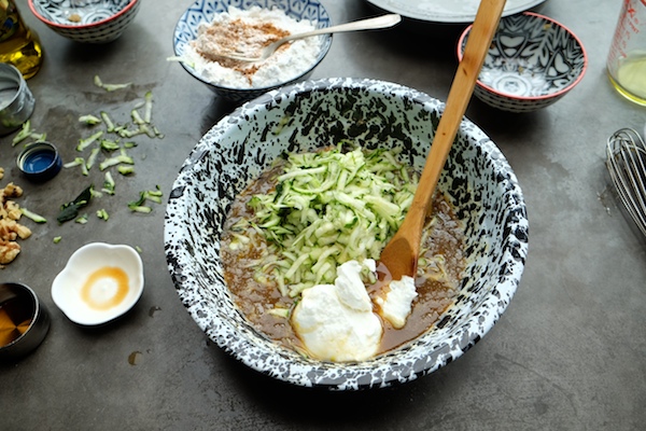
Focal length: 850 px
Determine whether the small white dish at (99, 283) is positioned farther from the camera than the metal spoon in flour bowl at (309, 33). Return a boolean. false
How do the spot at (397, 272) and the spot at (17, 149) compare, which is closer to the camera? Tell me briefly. The spot at (397, 272), I think.
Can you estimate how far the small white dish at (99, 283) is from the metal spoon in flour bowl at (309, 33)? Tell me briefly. Roughly 30.6 centimeters.
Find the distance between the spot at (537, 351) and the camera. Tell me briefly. Its depth is about 66.7 centimeters.
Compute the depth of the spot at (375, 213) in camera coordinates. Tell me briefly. The spot at (375, 213) sits about 65.2 centimeters away.
